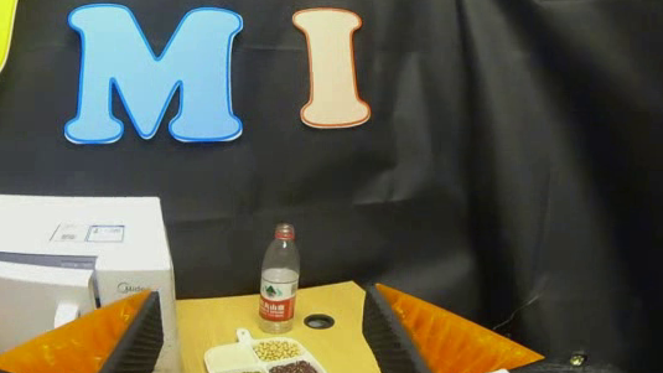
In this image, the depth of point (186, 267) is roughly 73.2 centimeters.
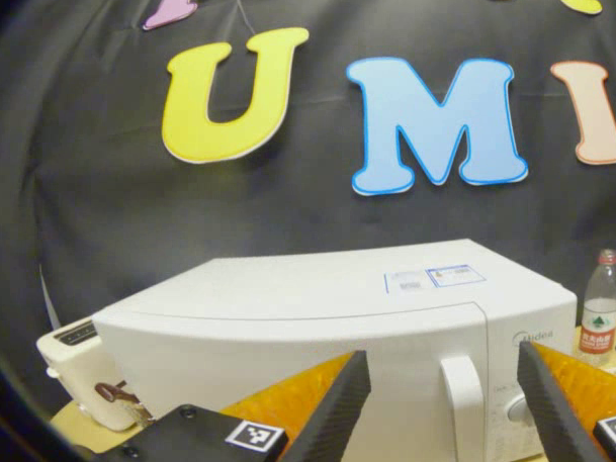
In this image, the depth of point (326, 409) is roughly 10.1 centimeters.
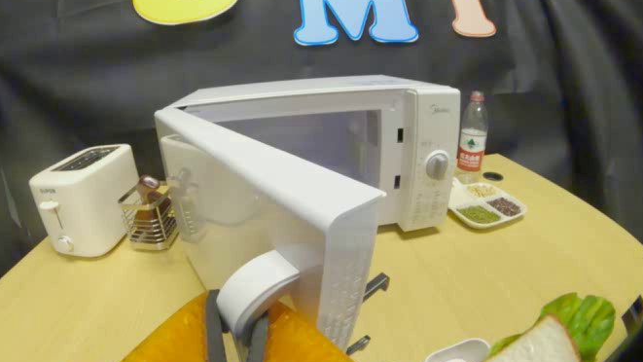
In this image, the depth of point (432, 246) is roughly 50.7 centimeters.
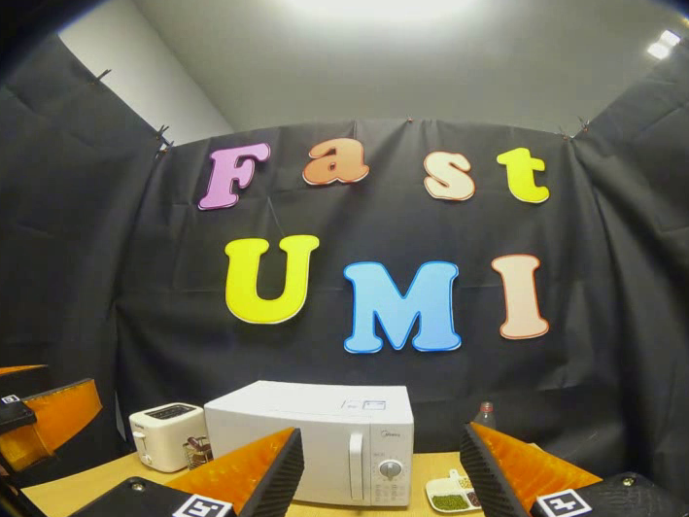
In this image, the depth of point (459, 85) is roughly 185.4 centimeters.
